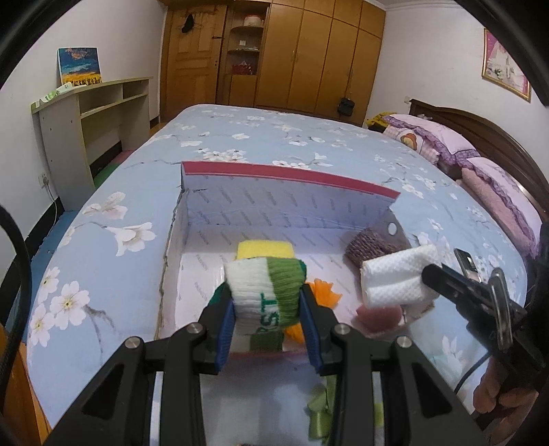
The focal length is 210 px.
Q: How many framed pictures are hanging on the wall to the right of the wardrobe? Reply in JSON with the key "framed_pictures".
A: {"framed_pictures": 1}
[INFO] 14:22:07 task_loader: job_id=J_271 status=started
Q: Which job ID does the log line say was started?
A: The job ID in the log line is J_271.
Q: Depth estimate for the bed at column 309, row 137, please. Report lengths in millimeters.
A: 719
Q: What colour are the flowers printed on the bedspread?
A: The flowers on the bedspread are white.
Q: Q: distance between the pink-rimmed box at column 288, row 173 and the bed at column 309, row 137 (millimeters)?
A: 600
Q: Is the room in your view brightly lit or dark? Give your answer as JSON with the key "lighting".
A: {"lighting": "brightly lit"}
